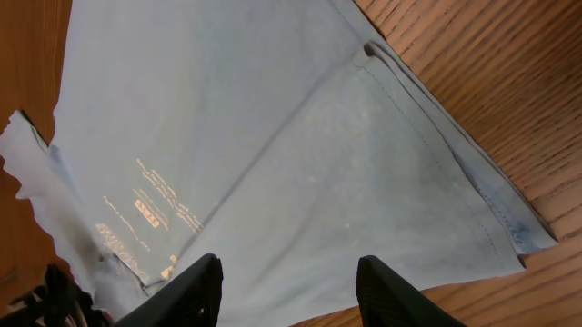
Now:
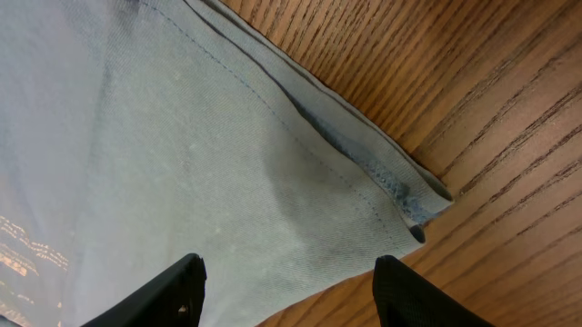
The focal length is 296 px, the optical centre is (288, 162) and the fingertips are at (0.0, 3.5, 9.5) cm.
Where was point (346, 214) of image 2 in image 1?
[463, 235]
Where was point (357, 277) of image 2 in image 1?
[455, 285]
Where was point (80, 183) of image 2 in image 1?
[244, 169]
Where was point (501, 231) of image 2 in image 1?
out of view
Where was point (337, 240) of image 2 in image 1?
[449, 253]
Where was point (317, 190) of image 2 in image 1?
[445, 213]
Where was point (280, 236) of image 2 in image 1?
[401, 242]
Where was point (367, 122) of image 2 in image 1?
[501, 173]
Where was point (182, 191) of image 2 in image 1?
[330, 191]
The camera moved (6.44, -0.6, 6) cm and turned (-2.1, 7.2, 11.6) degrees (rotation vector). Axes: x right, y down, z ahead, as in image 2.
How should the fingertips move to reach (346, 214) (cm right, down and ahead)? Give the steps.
Match in image 1: (463, 235)
Lens distortion: small
Corrected for the turn = (463, 235) rotated by (2.1, -7.2, -11.6) degrees = (424, 189)
Disparity in x = 424 - 346 = 78 px
Pixels from centre = 424 - 288 = 136 px
Depth = (focal length * move right - pixels from centre * move ahead) / disparity = (296 * 6.44 - 136 * 6) / 78 = (1906.24 - 816) / 78 = 1090.24 / 78 = 14.0 cm
Right of the camera = (x - centre x) * depth / focal length = (346 - 288) * 14.0 / 296 = 2.7 cm
Down from the camera = (y - centre y) * depth / focal length = (214 - 162) * 14.0 / 296 = 2.5 cm
From the fingertips = (right, down, depth) - fingertips = (2.7, 2.5, 14.0) - (0.0, 3.5, 9.5) = (2.7, -1.0, 4.5) cm
Between the fingers? no
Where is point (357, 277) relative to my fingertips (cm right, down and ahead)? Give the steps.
Match in image 1: (455, 285)
Lens distortion: small
Corrected for the turn = (455, 285) rotated by (2.1, -7.2, -11.6) degrees = (426, 236)
Disparity in x = 426 - 357 = 69 px
Pixels from centre = 426 - 288 = 138 px
Depth = (focal length * move right - pixels from centre * move ahead) / disparity = (296 * 6.44 - 138 * 6) / 69 = (1906.24 - 828) / 69 = 1078.24 / 69 = 15.6 cm
Right of the camera = (x - centre x) * depth / focal length = (357 - 288) * 15.6 / 296 = 3.6 cm
Down from the camera = (y - centre y) * depth / focal length = (277 - 162) * 15.6 / 296 = 6.1 cm
From the fingertips = (right, down, depth) - fingertips = (3.6, 6.1, 15.6) - (0.0, 3.5, 9.5) = (3.6, 2.6, 6.1) cm
Between the fingers? no
